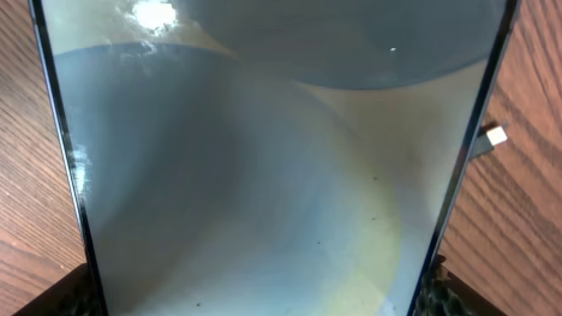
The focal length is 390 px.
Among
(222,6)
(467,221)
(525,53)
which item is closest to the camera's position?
(222,6)

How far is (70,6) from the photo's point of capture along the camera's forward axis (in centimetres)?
5.8

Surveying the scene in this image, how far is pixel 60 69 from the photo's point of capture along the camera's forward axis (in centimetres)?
6.2

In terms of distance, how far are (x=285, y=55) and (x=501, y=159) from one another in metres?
0.189

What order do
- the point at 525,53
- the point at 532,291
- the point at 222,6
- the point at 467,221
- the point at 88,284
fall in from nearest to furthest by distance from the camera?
the point at 222,6 → the point at 88,284 → the point at 525,53 → the point at 467,221 → the point at 532,291

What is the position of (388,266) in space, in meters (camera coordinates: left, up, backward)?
(-0.023, -0.023, -0.087)

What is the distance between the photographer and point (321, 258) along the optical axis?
0.278 ft

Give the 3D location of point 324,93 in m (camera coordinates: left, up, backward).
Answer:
(-0.007, 0.011, -0.068)

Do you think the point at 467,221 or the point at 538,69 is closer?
the point at 538,69

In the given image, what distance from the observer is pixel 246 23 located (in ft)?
0.201

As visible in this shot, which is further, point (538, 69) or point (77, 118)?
point (538, 69)

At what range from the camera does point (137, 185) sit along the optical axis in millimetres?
73

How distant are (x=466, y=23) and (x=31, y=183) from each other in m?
0.223

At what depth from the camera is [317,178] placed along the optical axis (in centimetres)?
7.5

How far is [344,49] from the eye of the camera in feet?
0.214

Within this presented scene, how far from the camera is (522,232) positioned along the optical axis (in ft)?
0.807

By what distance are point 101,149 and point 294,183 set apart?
3.7 centimetres

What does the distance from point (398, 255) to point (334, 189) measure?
2.3 centimetres

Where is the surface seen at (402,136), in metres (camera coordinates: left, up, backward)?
(-0.022, 0.004, -0.073)

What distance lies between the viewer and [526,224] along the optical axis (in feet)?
0.794

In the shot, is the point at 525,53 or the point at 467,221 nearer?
the point at 525,53

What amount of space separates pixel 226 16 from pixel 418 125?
0.039 meters

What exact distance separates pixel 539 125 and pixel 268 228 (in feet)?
0.597
